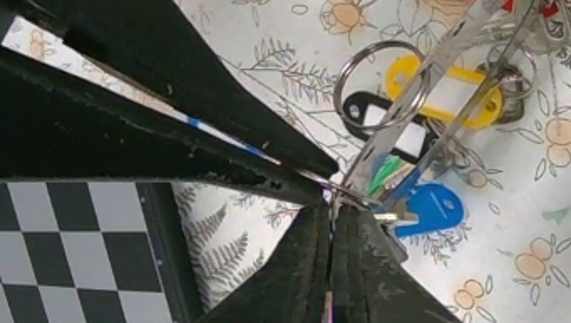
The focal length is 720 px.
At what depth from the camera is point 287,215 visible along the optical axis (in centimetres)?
36.2

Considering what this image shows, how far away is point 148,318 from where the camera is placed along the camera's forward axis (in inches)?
16.25

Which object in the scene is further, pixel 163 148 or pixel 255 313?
pixel 163 148

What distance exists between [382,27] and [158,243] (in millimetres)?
171

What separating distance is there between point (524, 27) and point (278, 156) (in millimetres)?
157

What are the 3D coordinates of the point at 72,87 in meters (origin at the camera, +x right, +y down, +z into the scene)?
(-0.031, -0.011, 0.110)

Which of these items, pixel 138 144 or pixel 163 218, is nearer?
pixel 138 144

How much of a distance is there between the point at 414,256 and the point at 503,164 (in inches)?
2.52

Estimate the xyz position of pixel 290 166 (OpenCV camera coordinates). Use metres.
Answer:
(0.001, 0.001, 0.154)

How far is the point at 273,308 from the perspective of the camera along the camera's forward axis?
0.296ft

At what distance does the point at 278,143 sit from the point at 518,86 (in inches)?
6.31

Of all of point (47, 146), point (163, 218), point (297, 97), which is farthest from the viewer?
point (163, 218)

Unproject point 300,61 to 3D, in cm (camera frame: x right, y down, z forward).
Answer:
(0.7, -4.6, 33.0)

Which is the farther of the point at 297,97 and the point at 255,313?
the point at 297,97

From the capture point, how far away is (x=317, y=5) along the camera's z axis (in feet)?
1.036

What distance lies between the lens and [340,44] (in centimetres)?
31.5

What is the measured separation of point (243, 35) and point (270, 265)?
248 millimetres

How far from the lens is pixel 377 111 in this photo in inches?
12.33

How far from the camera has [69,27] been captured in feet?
0.348

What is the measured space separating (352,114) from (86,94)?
218mm

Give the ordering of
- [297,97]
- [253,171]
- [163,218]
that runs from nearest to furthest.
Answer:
[253,171] → [297,97] → [163,218]

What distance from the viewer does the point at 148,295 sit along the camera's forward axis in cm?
40.6

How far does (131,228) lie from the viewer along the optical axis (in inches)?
15.66
